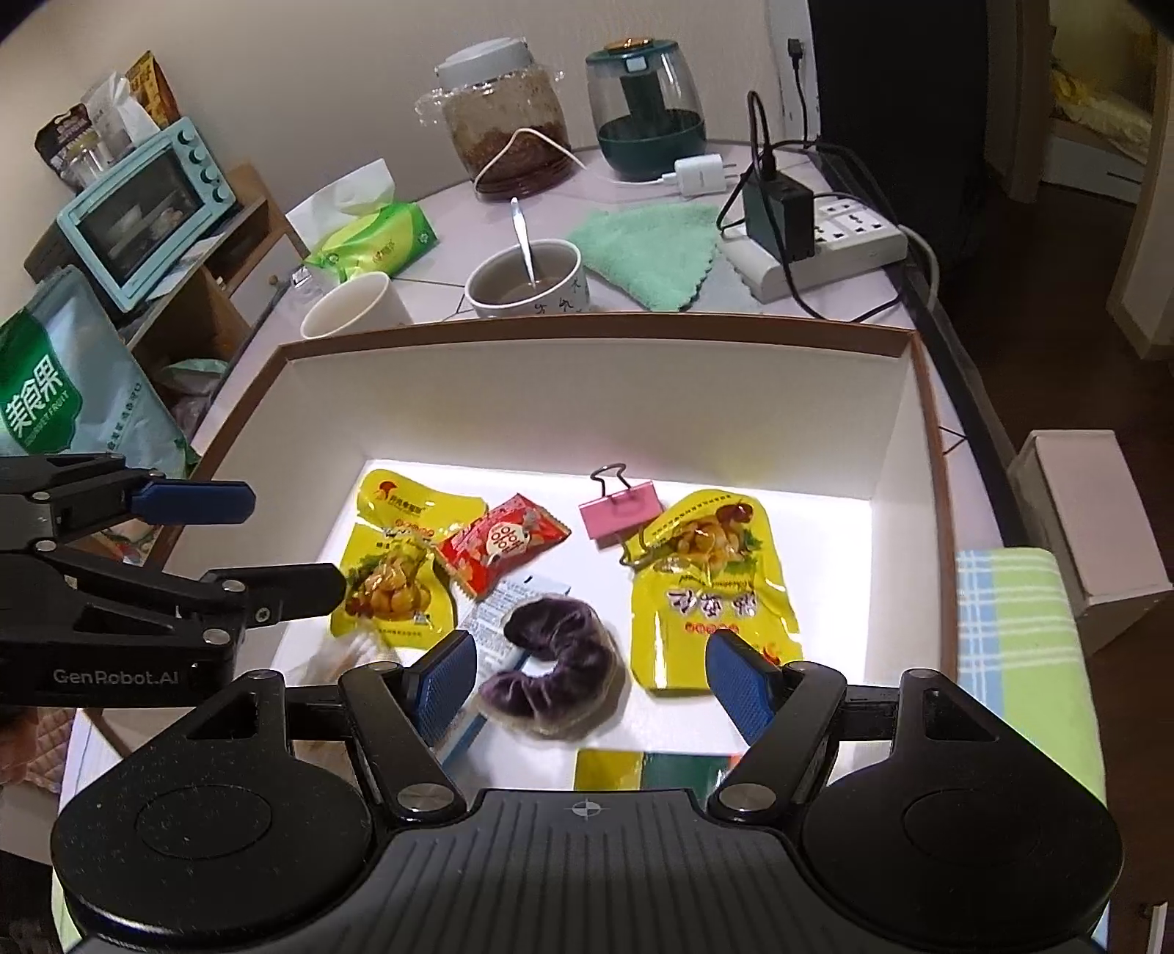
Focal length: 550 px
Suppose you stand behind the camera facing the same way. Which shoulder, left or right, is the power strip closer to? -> right
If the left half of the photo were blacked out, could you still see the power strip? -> yes
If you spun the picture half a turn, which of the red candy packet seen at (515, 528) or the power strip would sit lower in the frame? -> the power strip
